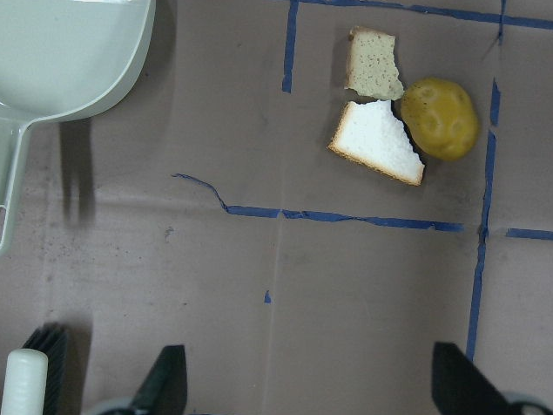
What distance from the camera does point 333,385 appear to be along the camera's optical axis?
46.3cm

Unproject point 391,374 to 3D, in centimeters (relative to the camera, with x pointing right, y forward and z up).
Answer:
(13.2, 46.5, -19.2)

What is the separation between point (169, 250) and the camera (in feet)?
1.479

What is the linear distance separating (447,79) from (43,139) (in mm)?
450

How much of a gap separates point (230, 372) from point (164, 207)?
0.659 ft

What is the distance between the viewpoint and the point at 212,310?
0.455 metres

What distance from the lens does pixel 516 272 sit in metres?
0.465

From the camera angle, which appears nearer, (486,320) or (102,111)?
(102,111)

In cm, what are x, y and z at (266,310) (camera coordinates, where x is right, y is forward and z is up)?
(-1.1, 45.7, -11.6)

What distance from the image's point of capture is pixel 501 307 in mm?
466

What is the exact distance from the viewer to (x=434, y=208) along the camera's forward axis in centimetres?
45.9

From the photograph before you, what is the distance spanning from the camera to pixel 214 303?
0.455 m

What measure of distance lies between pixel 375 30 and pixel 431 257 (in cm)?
25.8

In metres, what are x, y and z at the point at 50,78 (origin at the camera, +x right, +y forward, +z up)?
(-0.244, 0.437, 0.140)

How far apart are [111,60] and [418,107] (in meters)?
0.329

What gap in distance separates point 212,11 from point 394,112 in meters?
0.227

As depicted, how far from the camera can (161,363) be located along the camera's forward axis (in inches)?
5.13

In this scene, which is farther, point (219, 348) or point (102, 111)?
point (219, 348)

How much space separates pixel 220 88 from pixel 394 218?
241mm

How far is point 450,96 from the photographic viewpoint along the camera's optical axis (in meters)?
0.403
